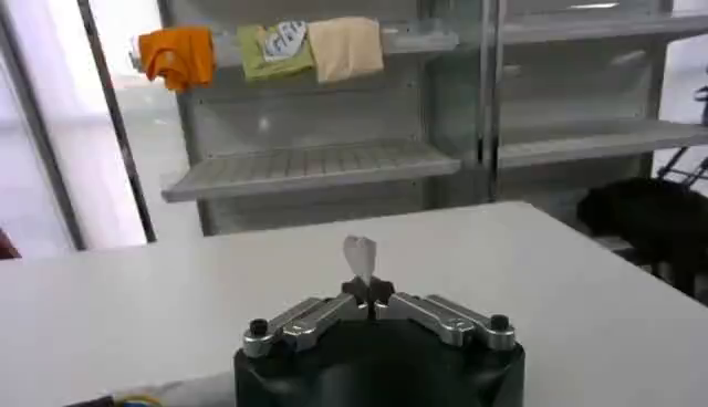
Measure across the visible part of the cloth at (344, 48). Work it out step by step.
Physical size ≈ 18.9 cm
Edges: (313, 53), (381, 43)
Size in pixels = √((381 - 313)² + (53 - 43)²) = 69 px
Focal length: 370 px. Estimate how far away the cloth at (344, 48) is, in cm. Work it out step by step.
Depth = focal length · physical size / size in pixels = 370 · 18.9 / 69 = 101.3 cm
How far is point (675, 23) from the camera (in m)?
1.157
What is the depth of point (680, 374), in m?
0.265
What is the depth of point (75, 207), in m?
1.678
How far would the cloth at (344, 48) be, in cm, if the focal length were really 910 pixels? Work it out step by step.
Depth = focal length · physical size / size in pixels = 910 · 18.9 / 69 = 249.3 cm
